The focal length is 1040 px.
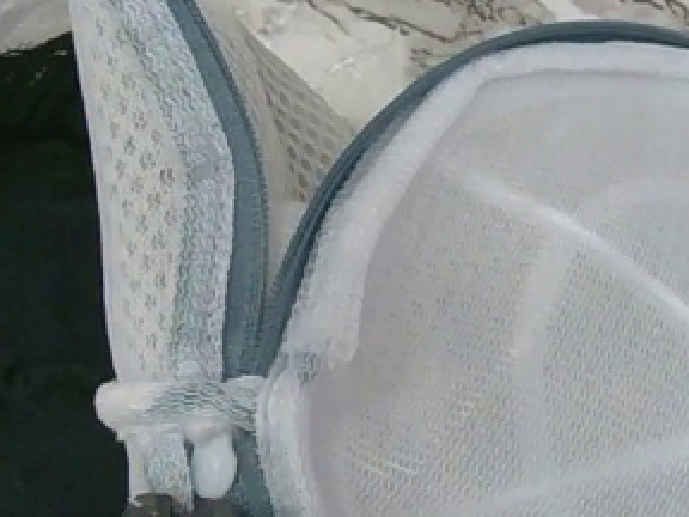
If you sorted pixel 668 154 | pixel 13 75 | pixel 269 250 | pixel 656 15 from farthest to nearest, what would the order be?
pixel 656 15
pixel 13 75
pixel 668 154
pixel 269 250

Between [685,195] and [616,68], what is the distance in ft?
0.081

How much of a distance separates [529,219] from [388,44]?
106mm

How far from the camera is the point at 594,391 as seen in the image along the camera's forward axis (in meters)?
0.176

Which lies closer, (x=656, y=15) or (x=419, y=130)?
(x=419, y=130)

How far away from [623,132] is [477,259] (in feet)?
0.119

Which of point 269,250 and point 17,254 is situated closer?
point 269,250

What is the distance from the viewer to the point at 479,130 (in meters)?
0.174

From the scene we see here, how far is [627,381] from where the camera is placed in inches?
7.02

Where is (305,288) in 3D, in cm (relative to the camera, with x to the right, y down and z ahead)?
(-0.6, 0.5, 15.2)

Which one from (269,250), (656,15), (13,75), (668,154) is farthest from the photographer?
(656,15)

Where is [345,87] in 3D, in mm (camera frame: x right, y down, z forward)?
(-1, -43, 272)

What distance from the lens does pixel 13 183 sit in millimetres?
233

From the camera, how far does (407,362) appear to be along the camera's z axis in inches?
6.43

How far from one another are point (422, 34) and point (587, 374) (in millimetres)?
119

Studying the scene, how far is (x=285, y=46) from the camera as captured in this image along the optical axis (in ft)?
0.915

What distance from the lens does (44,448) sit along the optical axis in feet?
0.742

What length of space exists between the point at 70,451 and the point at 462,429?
0.100 metres

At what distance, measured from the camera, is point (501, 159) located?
17.6 centimetres

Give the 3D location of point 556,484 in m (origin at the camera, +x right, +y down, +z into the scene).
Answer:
(0.034, 0.037, 0.172)

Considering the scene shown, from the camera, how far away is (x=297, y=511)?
0.138 m

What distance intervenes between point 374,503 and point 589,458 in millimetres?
40
